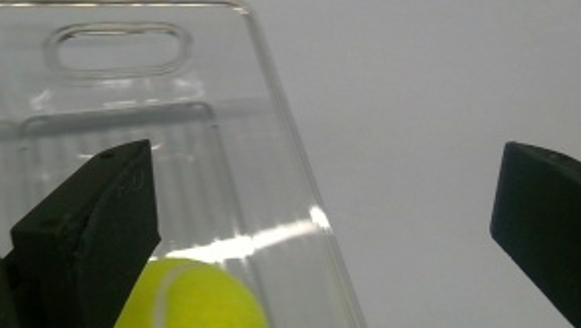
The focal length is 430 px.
the point at (190, 132) depth - 233 millimetres
est. distance the point at (474, 261) to the point at (120, 82) - 223 millimetres
the point at (22, 92)-to-point at (390, 2) depth gap - 111 millimetres
the point at (22, 92) to the point at (199, 177) dist - 100 millimetres
